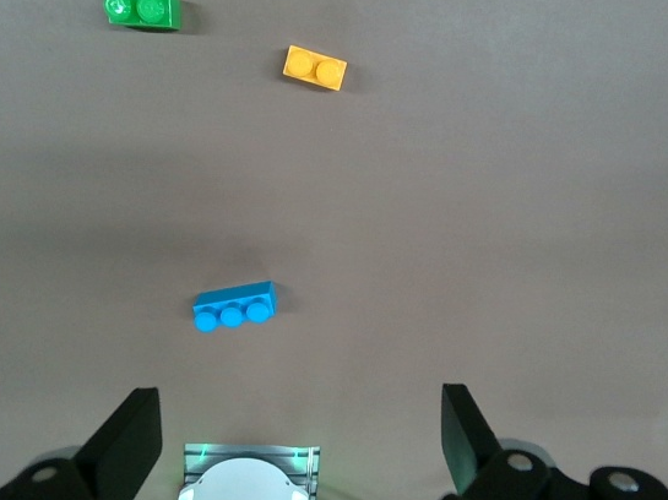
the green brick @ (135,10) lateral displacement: 7 in left.
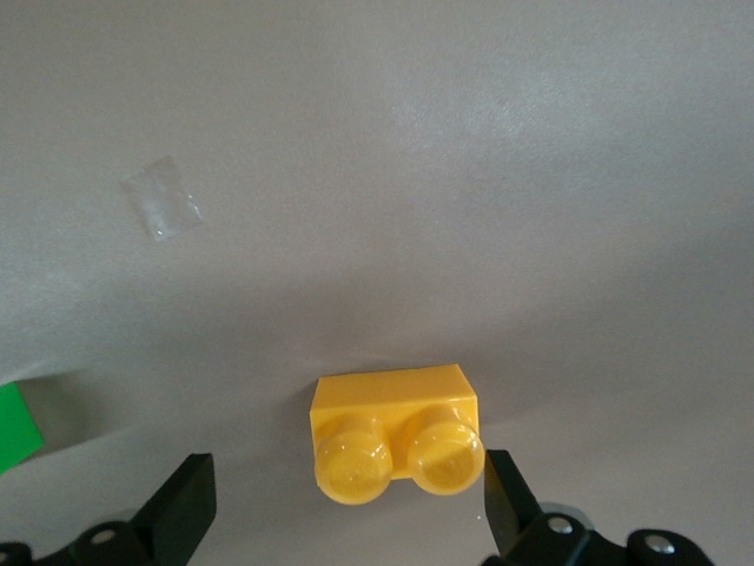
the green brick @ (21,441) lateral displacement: 5 in left.
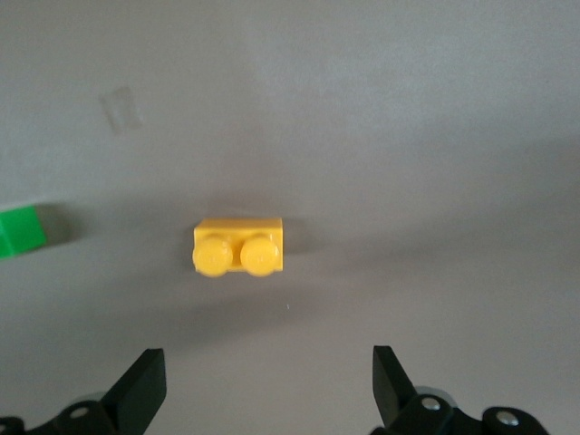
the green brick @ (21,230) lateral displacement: 7 in left.
